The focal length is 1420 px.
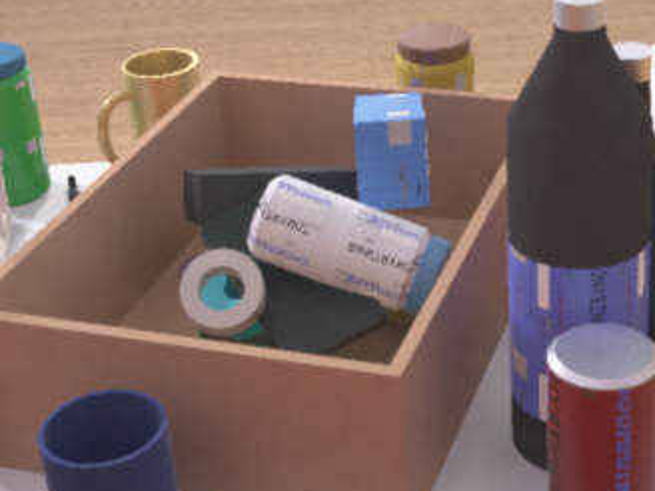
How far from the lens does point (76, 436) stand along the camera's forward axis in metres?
0.871

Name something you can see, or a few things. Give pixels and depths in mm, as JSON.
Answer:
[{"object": "bottle", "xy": [574, 202], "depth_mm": 817}, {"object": "box", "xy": [392, 152], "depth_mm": 1020}, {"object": "can", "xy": [604, 434], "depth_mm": 811}]

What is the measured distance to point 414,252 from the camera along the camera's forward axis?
961mm

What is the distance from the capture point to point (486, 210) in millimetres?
983

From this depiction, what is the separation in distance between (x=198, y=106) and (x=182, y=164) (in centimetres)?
5.3

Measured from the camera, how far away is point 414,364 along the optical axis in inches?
33.25

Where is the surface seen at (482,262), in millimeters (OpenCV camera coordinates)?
(107, 12, 978)

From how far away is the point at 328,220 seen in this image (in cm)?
96.8

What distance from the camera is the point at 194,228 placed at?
48.11 inches

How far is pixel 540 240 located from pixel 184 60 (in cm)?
56.1

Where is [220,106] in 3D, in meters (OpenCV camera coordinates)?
(-0.093, -0.121, 1.242)

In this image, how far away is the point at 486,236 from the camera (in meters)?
0.981

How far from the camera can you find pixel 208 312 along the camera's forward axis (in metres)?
0.962
